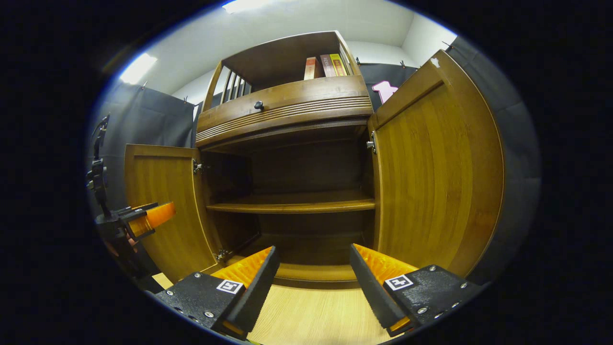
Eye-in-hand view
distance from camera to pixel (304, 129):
37.4 cm.
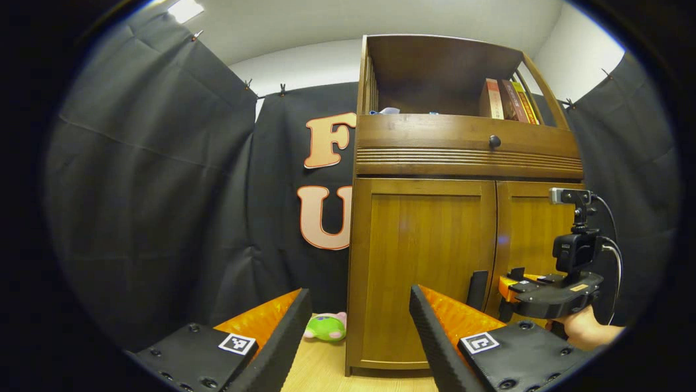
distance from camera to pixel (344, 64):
134.4 cm.
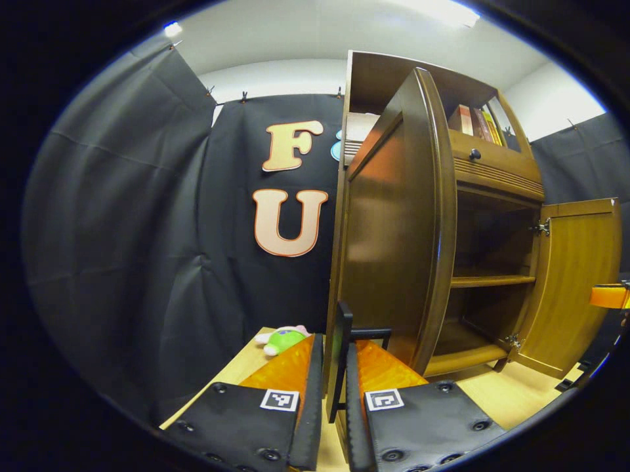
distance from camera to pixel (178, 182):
77.5 cm.
